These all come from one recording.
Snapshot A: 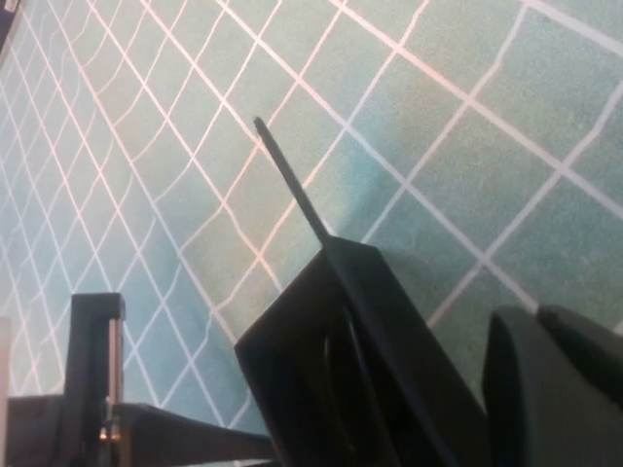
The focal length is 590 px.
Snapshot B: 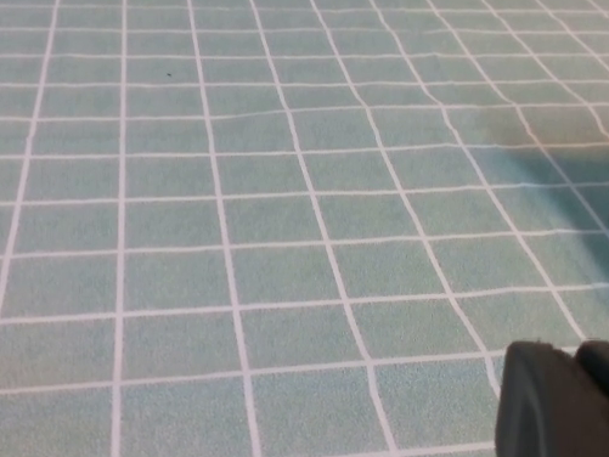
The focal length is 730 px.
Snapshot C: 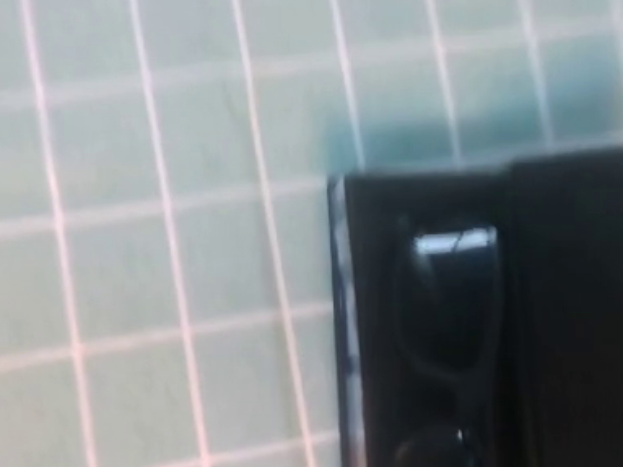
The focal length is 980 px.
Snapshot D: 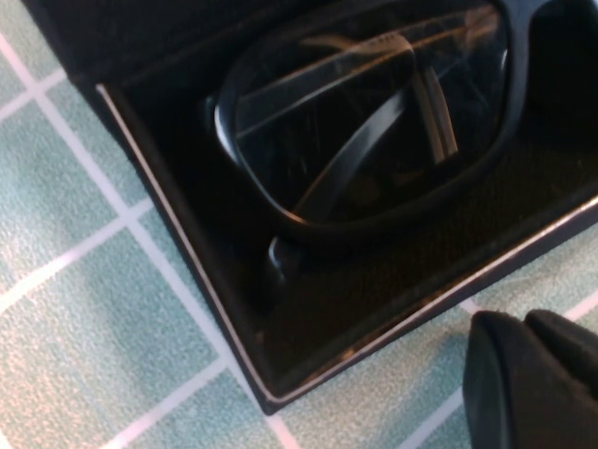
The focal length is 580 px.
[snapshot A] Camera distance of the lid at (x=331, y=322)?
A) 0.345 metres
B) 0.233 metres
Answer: B
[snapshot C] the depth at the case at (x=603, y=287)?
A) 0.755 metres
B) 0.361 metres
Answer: B
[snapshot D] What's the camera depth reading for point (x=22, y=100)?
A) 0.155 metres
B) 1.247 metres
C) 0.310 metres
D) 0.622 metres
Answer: A
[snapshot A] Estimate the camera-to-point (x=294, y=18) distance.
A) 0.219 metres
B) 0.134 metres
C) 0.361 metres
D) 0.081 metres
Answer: C
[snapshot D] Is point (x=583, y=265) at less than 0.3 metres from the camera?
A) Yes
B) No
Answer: A
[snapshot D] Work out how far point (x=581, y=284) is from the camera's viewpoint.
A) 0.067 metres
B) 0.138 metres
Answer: B
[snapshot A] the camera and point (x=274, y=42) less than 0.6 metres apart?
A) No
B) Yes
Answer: B
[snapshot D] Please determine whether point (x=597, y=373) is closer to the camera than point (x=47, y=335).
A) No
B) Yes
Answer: B
